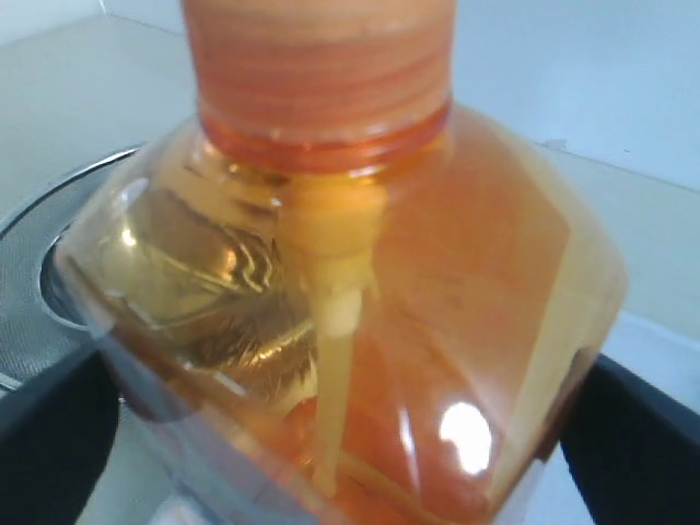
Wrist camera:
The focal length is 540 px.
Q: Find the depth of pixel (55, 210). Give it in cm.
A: I'd say 35.4 centimetres.
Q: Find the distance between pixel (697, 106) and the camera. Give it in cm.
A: Its depth is about 36.9 centimetres.
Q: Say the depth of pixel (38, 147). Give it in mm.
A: 562 millimetres, roughly.
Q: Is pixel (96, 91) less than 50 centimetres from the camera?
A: No
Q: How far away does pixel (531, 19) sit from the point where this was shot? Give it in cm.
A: Its depth is about 42.3 centimetres.
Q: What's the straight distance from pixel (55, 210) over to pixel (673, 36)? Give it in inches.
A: Straight line: 16.6 inches.
